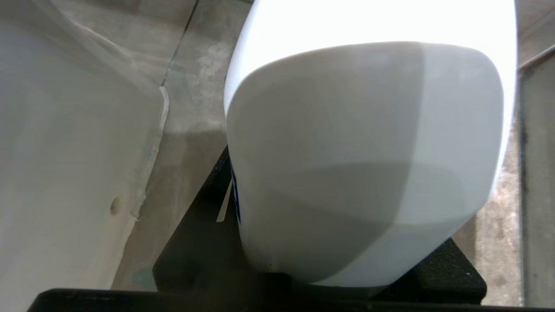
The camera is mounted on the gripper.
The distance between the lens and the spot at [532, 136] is 12in.
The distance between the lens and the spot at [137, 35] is 14in.
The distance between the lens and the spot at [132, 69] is 13in.
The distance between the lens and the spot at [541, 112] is 12in.
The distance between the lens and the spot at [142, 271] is 11in.
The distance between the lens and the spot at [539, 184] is 11in.
